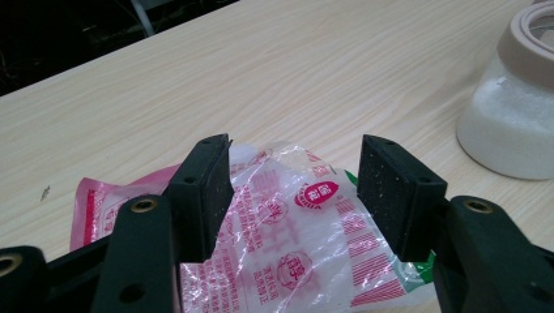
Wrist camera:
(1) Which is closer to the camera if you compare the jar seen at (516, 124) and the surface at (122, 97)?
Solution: The jar seen at (516, 124)
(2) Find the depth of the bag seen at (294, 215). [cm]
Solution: Approximately 17.3 cm
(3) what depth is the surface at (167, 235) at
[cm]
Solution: Approximately 6.2 cm
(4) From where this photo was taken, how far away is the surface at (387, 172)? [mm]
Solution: Approximately 89 mm
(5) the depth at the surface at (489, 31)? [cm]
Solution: Approximately 32.5 cm
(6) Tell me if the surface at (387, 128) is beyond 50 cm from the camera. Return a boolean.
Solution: False
